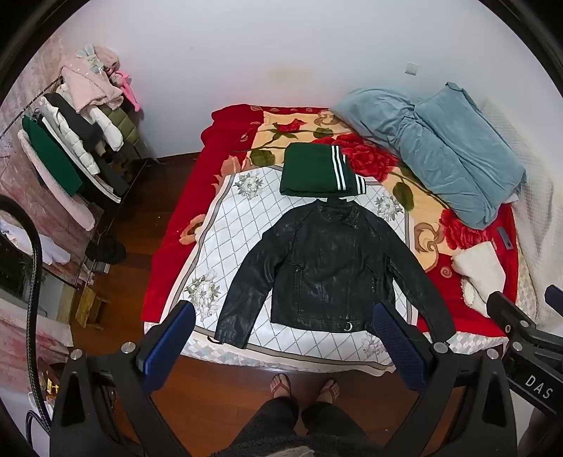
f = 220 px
**Where in the image can you see the black leather jacket?**
(326,267)

**Where in the image do you see a red floral blanket, and how far from the camera (in inches)?**
(175,225), 33.0 inches

